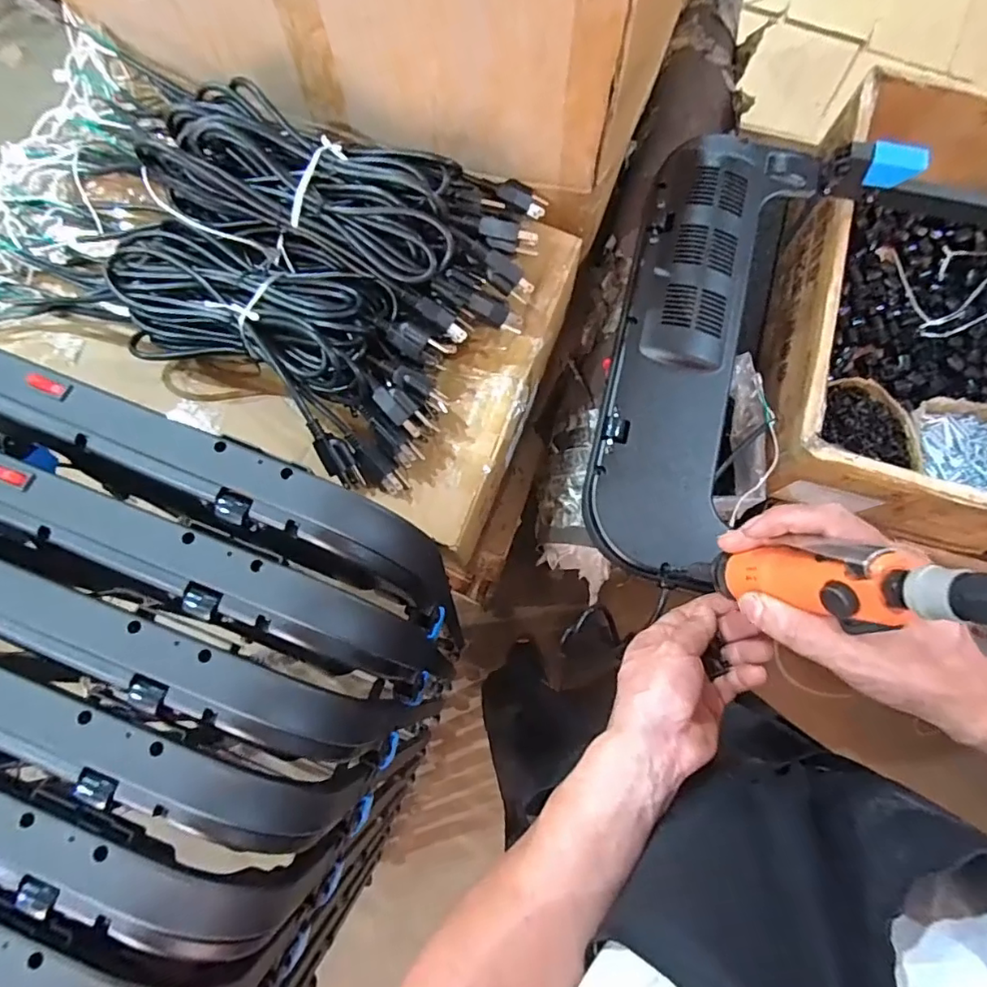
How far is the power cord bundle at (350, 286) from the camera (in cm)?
50.1
